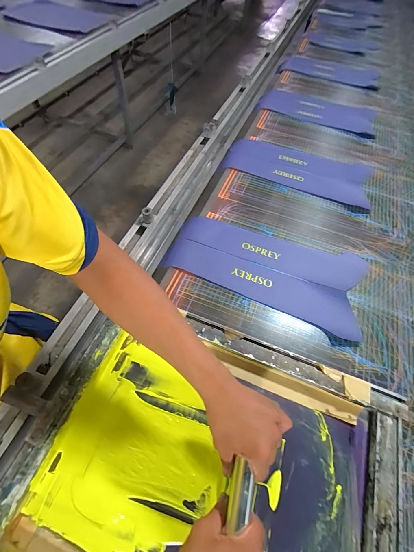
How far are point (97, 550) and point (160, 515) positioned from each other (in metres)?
0.09

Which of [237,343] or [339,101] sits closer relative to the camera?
[237,343]

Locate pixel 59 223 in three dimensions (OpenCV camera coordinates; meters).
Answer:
(-0.143, -0.051, 0.252)

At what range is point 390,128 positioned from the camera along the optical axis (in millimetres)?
977

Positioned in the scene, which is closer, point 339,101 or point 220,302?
point 220,302

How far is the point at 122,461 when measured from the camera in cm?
39.6

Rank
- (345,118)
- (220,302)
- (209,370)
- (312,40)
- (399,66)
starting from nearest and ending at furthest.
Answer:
(209,370), (220,302), (345,118), (399,66), (312,40)

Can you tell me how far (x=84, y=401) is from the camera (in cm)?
43.9

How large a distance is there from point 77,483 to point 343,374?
1.491ft

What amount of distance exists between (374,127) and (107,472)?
127.8 centimetres

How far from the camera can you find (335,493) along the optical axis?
0.39 m

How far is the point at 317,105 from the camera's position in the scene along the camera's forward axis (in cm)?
106.3

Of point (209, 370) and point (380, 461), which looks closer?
point (209, 370)

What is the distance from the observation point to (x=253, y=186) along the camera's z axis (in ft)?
2.52

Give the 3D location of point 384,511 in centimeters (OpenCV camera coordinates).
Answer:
(24.7, 32.8, 36.2)

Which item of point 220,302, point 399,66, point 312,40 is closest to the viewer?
point 220,302

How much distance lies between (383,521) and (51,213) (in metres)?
0.57

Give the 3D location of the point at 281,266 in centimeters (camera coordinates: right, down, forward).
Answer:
(17.4, -2.1, 60.5)

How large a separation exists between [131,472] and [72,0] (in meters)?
2.92

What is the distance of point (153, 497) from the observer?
37.7cm

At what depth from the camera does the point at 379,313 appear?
1.829 feet

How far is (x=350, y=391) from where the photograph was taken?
44.3 centimetres

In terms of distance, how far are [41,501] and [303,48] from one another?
2072 mm
